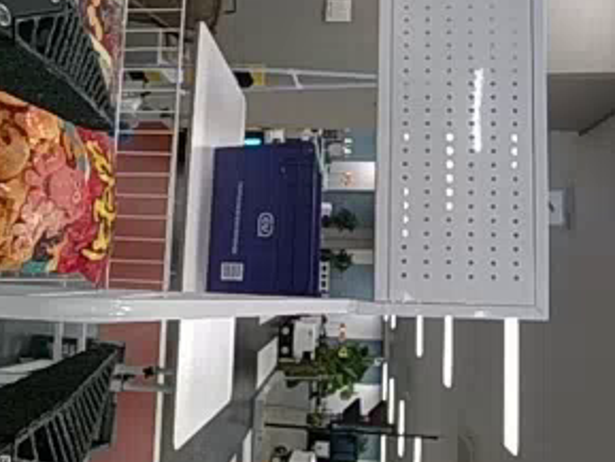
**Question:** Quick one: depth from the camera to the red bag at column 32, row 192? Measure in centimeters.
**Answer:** About 35.7 cm.

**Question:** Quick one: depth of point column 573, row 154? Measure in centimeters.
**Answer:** About 295.2 cm.

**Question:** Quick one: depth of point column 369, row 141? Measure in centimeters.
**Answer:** About 824.7 cm.

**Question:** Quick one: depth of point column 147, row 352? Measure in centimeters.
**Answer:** About 204.2 cm.

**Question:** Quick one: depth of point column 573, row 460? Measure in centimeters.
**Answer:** About 282.6 cm.

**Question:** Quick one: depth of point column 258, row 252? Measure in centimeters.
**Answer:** About 139.1 cm.

